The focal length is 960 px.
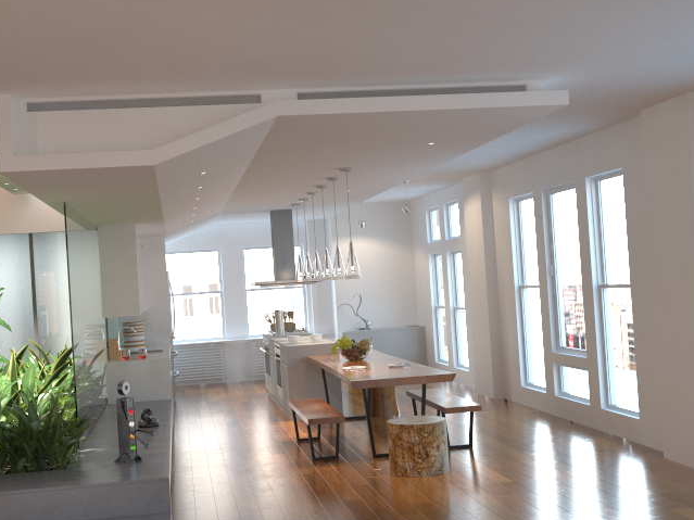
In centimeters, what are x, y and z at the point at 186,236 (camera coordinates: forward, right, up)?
(1506, -253, 38)

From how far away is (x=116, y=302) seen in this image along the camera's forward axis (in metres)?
10.2

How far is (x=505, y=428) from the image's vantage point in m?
9.39

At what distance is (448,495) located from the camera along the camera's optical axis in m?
6.69

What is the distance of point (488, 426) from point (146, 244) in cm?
544

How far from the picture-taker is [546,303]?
1007 cm

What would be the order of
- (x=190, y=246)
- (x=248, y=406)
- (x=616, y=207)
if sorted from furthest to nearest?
(x=190, y=246), (x=248, y=406), (x=616, y=207)

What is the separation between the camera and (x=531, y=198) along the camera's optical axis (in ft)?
34.7

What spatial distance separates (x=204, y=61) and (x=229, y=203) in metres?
6.56

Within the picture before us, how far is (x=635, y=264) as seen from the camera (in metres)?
8.11

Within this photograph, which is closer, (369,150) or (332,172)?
(369,150)

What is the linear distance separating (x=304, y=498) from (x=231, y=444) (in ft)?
8.64

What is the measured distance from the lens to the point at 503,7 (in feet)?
14.2

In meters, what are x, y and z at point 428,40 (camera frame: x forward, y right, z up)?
(4.85, 0.41, 1.10)

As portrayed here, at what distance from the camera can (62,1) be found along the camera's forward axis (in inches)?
148

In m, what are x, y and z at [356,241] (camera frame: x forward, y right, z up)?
(15.29, 0.15, 0.29)

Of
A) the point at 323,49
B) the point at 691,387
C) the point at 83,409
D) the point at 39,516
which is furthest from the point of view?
the point at 83,409

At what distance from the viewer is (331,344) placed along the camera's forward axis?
35.4 feet

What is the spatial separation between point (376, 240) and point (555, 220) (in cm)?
567

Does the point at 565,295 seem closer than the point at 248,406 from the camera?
Yes

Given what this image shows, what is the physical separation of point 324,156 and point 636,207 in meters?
2.61

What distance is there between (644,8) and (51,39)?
8.95 ft

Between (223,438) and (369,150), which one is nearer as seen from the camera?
(369,150)
